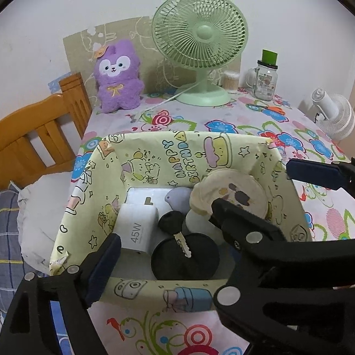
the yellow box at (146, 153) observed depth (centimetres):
18.7
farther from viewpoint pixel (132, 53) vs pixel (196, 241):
pixel (132, 53)
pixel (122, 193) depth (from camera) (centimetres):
20.8
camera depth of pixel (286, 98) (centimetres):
64.8
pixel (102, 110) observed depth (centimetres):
43.6
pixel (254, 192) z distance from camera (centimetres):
15.9
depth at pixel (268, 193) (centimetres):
15.5
